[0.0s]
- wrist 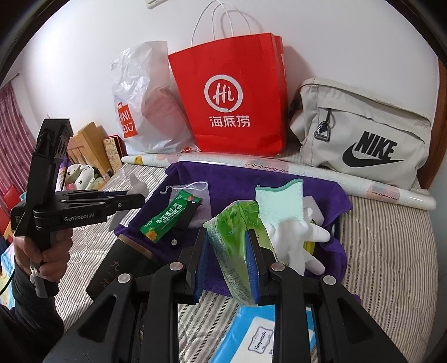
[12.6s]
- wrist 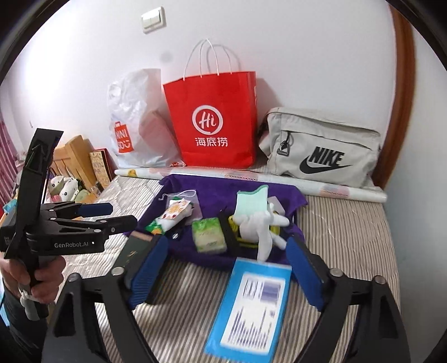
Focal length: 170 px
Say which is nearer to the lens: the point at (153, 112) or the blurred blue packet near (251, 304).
The blurred blue packet near (251, 304)
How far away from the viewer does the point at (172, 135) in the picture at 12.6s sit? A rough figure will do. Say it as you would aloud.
Twenty-one inches
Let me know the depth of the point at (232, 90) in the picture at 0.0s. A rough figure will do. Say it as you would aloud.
Twelve inches
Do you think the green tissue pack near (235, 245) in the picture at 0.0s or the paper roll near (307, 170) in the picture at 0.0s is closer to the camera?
The green tissue pack
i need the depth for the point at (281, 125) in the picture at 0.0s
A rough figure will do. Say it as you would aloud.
Thirteen inches
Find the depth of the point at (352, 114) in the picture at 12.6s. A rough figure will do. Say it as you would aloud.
Sixteen inches
